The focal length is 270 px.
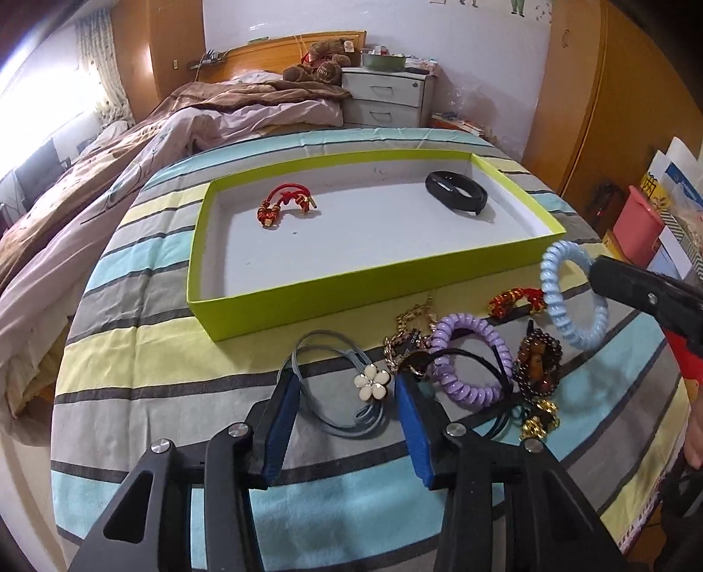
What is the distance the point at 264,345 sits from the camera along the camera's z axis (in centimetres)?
14.2

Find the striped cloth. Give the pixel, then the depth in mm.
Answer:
[145, 352], 131 mm

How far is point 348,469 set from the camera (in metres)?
0.105

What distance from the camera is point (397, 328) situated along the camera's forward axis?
15.0cm

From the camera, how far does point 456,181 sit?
24.8cm

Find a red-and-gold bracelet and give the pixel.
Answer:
(284, 205)

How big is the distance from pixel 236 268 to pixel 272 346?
0.069 m

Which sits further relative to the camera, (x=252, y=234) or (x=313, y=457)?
(x=252, y=234)

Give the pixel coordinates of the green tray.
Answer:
[352, 286]

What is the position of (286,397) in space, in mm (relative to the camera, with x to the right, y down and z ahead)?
(-23, 34, 96)

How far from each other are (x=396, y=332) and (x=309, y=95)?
3.937ft

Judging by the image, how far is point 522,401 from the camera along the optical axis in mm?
121

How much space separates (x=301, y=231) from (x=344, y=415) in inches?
5.39

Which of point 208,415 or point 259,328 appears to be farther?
point 259,328

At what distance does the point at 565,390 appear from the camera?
12.1cm

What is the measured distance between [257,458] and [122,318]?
0.159 meters

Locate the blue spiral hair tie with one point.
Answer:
(571, 299)

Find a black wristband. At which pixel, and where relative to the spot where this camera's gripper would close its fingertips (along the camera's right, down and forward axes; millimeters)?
(457,192), offset (96, -136, 77)

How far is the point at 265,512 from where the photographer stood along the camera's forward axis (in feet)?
0.294

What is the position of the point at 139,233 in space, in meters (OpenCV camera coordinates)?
(-0.212, -0.076, 0.206)

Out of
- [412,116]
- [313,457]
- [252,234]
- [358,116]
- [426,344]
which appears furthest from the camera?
[358,116]

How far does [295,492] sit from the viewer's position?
0.097 meters

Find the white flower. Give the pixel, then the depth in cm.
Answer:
(372, 382), 11.8 cm
